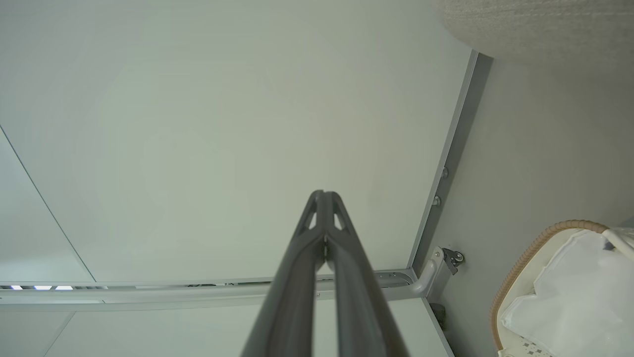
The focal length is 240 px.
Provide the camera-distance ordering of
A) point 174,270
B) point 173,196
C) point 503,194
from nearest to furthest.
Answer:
1. point 503,194
2. point 173,196
3. point 174,270

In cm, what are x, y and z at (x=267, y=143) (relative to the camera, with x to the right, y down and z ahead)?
(-13.1, -9.0, 64.2)

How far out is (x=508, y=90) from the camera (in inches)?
21.61

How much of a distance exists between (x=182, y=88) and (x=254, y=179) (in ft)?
0.940

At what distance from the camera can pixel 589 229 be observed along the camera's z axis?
27.7cm

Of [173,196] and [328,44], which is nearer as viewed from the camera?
[328,44]

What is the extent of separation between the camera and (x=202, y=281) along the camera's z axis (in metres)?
0.886

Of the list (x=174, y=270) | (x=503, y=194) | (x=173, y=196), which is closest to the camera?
(x=503, y=194)

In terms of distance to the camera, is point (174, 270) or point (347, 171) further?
point (174, 270)

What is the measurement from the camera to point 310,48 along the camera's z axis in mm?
539

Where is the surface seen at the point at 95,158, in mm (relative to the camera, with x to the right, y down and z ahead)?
(-582, -49, 617)

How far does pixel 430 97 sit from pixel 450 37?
0.446ft

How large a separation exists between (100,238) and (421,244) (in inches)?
43.85

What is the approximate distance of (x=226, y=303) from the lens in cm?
80.4

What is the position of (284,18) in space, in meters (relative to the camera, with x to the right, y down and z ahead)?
(-0.068, -0.338, 0.507)

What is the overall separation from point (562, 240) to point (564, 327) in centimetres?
17.1

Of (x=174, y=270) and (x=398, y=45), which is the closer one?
(x=398, y=45)

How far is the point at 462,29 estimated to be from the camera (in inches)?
10.41

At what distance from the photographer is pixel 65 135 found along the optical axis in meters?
0.579

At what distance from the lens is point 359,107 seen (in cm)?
61.1

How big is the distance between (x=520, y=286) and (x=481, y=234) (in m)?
0.284

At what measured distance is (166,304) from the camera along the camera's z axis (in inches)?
31.11

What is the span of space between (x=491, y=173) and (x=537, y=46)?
0.506 m
